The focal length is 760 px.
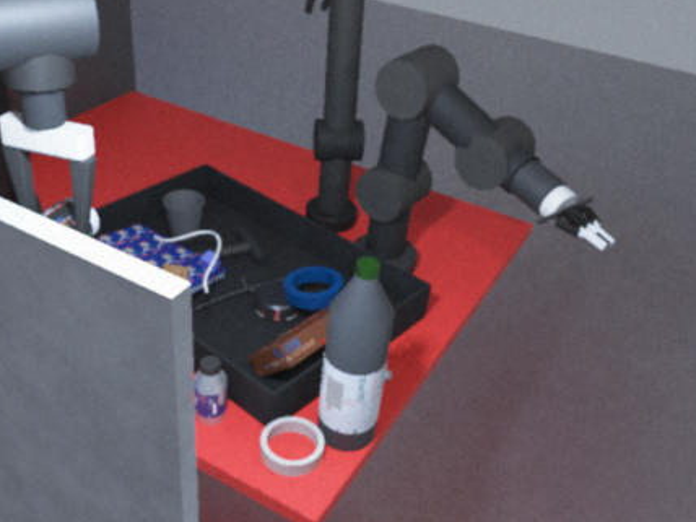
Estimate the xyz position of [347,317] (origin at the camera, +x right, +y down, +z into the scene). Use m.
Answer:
(-0.001, 0.074, 0.995)

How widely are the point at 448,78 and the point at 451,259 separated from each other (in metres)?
0.41

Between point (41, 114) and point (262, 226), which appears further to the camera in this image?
point (262, 226)

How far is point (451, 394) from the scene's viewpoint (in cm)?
240.0

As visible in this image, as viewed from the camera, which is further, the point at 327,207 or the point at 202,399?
the point at 327,207

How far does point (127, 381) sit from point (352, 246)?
2.982 ft

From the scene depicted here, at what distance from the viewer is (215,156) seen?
1.84 metres

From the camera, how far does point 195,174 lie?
5.370ft

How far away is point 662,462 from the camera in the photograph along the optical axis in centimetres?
225.6

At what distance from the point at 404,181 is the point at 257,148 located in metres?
0.62

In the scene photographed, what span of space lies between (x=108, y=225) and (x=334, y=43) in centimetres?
56.7

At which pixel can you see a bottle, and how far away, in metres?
(355, 360), 1.020 metres

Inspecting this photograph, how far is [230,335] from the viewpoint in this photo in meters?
1.31

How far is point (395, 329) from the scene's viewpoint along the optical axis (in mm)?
1329

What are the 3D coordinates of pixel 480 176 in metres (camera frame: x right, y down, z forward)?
(0.227, -0.145, 1.332)

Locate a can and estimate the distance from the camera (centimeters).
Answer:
(274, 303), 133.6 centimeters

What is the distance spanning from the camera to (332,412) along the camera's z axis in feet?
3.57

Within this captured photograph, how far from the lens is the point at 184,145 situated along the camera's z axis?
1877 millimetres
